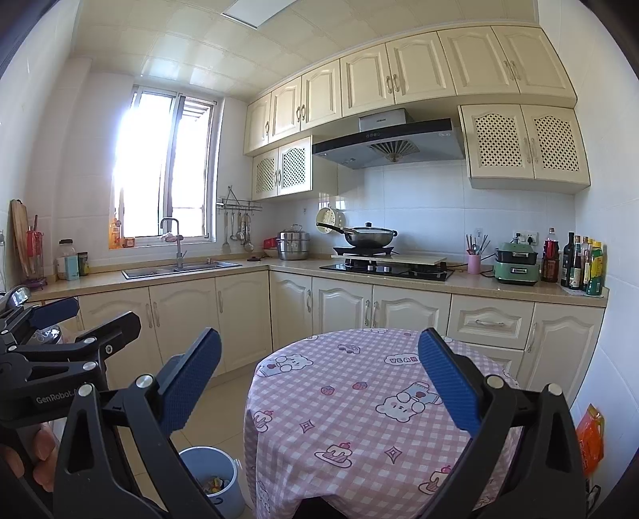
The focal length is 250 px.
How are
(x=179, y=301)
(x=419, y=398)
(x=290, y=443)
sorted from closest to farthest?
(x=290, y=443), (x=419, y=398), (x=179, y=301)

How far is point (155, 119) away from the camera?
150.6cm

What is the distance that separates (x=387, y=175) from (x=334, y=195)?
1.607 ft

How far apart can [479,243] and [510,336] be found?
2.341ft

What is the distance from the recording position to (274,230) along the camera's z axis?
2438mm

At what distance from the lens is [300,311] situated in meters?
1.563

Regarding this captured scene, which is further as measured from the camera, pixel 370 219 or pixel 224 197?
pixel 224 197

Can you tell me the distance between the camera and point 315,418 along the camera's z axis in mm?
347

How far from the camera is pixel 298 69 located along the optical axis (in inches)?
62.08

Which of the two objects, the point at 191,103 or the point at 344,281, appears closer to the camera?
the point at 344,281

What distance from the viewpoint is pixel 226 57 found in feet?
4.219

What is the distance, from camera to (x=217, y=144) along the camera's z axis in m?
1.907

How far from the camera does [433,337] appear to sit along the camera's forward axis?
103 millimetres

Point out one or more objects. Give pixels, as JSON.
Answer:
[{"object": "orange bag", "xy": [590, 439]}]

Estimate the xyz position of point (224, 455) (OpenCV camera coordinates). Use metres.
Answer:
(-0.329, 0.684, 0.612)

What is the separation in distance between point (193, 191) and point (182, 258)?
694 mm

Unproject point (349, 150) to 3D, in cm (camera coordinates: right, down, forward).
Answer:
(19.2, -68.6, 142.8)

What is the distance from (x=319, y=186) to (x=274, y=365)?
60.30 inches
